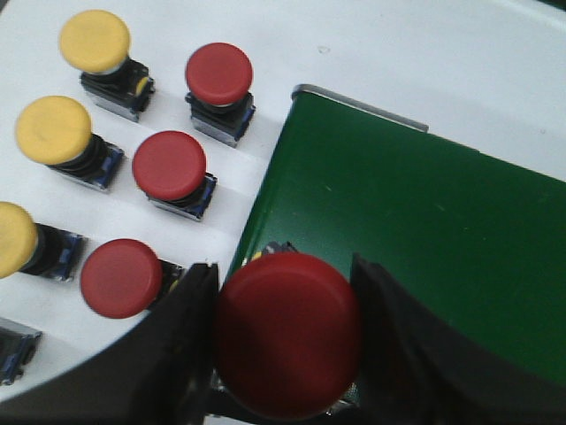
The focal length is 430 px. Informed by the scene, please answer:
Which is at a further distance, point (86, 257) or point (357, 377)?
point (86, 257)

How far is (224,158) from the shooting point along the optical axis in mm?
310

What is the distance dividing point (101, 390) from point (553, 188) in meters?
0.264

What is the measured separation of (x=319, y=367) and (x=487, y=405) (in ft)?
0.162

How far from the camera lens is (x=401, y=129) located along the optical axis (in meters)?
0.252

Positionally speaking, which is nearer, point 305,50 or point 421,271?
point 421,271

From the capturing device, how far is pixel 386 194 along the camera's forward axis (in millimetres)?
242

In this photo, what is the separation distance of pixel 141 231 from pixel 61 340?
3.21 inches

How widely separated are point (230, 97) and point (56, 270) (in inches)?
5.73

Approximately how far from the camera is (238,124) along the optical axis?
0.928 ft

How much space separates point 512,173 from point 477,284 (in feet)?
0.227

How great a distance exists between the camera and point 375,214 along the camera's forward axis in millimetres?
239

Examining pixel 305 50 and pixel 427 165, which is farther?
pixel 305 50

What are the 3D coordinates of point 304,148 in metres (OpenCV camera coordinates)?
(0.012, -0.025, 0.245)

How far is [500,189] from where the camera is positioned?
249 millimetres

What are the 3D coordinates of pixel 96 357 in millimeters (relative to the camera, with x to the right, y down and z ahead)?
(-31, 27, 72)

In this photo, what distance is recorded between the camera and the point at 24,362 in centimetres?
26.1

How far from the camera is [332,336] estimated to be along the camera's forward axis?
0.103m

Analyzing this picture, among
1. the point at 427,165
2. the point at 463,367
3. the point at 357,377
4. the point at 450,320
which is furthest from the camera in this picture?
the point at 427,165

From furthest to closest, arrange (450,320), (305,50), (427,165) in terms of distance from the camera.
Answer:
1. (305,50)
2. (427,165)
3. (450,320)

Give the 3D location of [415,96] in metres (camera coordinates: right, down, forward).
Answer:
(0.102, -0.075, 0.337)

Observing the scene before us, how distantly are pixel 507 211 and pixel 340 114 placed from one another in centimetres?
10.9

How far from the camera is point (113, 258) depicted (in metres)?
0.215
